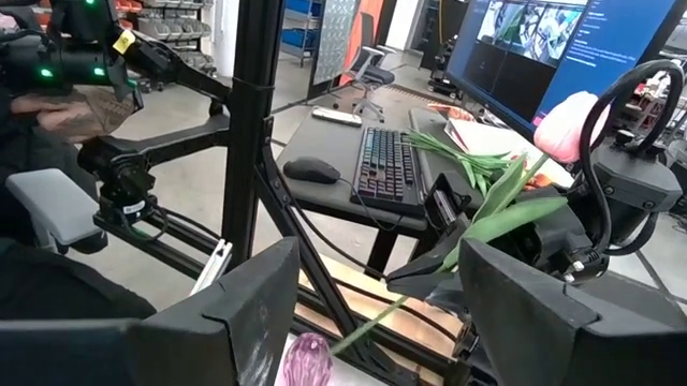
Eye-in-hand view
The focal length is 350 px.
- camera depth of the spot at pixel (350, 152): 91 cm.
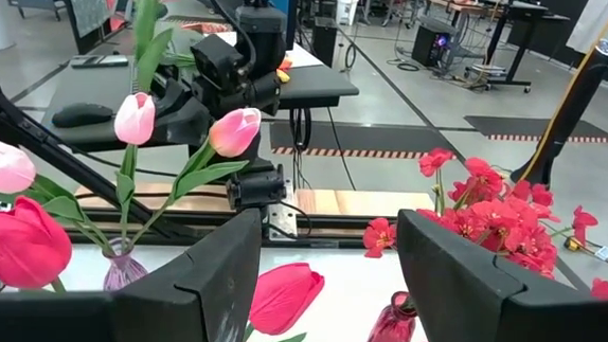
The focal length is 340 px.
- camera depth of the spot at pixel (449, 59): 473 cm.
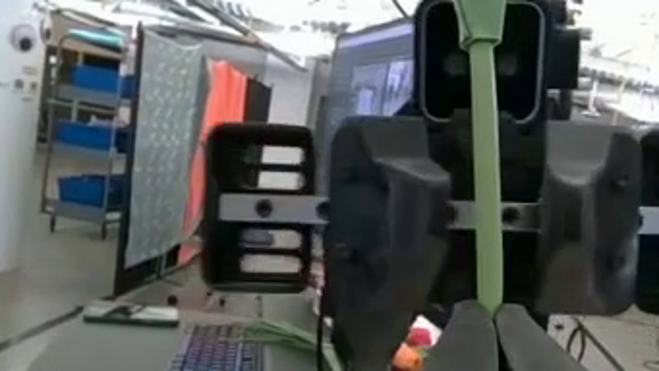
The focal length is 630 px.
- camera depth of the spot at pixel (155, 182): 434 cm.
